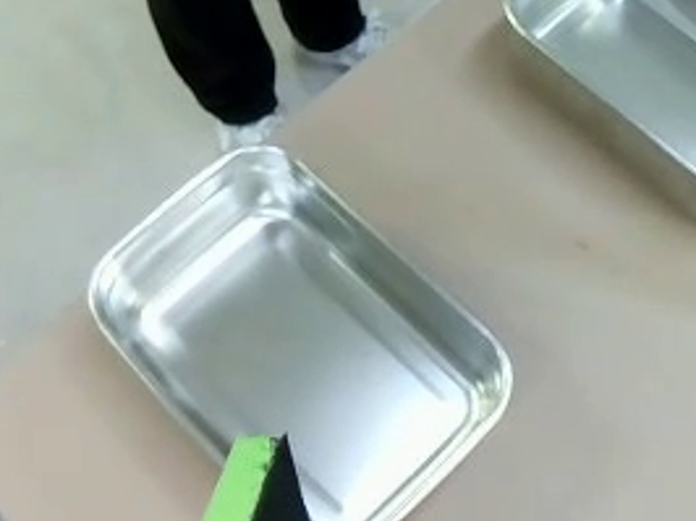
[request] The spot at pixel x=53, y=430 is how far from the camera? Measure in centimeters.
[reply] 48 cm.
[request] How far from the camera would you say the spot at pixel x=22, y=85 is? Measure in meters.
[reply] 1.56 m from the camera.
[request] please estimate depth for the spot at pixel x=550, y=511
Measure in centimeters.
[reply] Roughly 45 cm.
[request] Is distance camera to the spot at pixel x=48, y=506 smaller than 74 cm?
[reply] Yes.
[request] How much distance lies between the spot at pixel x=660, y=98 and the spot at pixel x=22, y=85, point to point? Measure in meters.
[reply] Looks like 1.28 m.
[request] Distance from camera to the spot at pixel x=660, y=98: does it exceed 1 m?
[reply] No.
